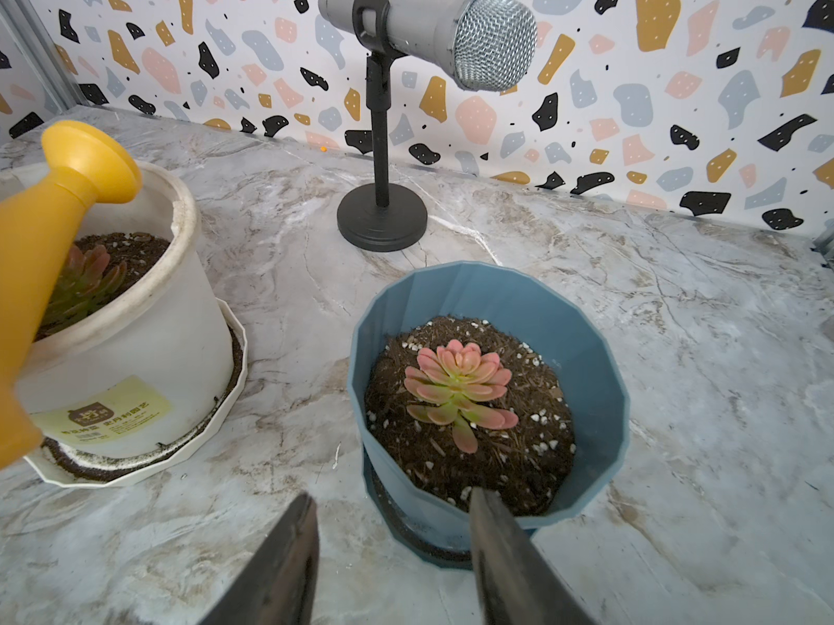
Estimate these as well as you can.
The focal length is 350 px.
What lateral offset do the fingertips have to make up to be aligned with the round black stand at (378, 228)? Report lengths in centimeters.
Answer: left by 2.4 centimeters
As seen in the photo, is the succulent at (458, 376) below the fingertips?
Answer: no
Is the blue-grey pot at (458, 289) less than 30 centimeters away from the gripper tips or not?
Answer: yes
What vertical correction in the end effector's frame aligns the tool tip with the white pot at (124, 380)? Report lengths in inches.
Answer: down by 1.4 inches
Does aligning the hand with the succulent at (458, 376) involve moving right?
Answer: yes
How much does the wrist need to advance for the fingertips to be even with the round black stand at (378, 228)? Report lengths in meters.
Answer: 0.334 meters
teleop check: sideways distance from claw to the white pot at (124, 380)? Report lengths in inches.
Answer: left by 6.2 inches
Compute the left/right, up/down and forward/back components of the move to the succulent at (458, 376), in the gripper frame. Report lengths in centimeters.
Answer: right by 3.4 centimeters / down by 3.3 centimeters / forward by 10.1 centimeters
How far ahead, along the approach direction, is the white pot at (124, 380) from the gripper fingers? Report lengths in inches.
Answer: 3.9 inches
